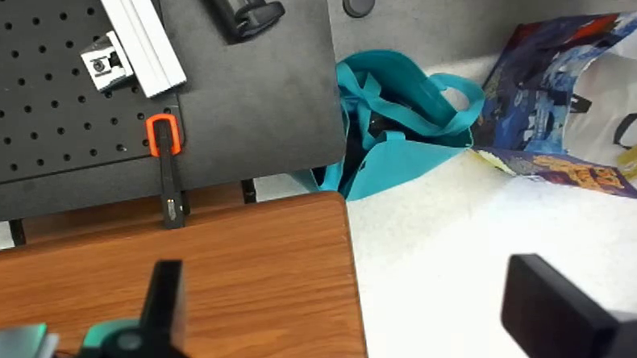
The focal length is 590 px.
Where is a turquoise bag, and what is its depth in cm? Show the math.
Pixel: (407, 131)
Endpoints: (386, 189), (415, 63)
Size in pixels = sqrt((415 - 386)^2 + (189 - 63)^2) = 129 px
Physical size: about 22.8 cm
Depth = focal length * physical size / size in pixels = 590 * 22.8 / 129 = 104.3 cm
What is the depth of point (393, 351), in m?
1.403
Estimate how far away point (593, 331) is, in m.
0.117
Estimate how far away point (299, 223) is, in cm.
56.7
